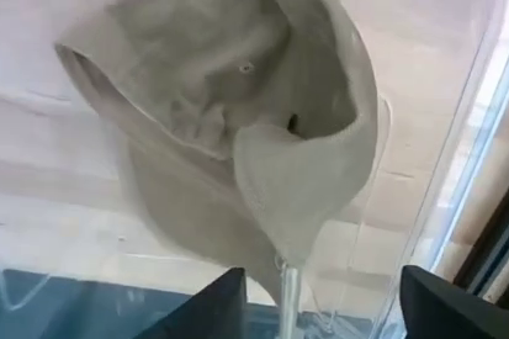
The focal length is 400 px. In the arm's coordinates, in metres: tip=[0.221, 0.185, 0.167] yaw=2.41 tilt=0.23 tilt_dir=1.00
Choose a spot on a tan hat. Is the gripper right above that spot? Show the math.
Tan hat: pixel (231, 80)
Where the gripper would land: (308, 140)
Error right in the picture ≈ -0.042 m
Error up in the picture ≈ 0.014 m
Picture right, in the arm's axes = (cos(yaw), sin(yaw)) = (cos(2.41), sin(2.41)) = (-0.744, 0.668)
Picture up, in the arm's axes = (-sin(yaw), cos(yaw)) = (-0.668, -0.744)
Move = error right × picture right + error up × picture up = -0.042 × (-0.744, 0.668) + 0.014 × (-0.668, -0.744) = (0.022, -0.038) m
Target = tip + move = (0.221, 0.185) + (0.022, -0.038) = (0.243, 0.147) m
Distance to move = √(0.022² + (-0.038)²) = 0.044 m
Lined up (within 0.02 m)? 0.044 ≥ 0.02, so no
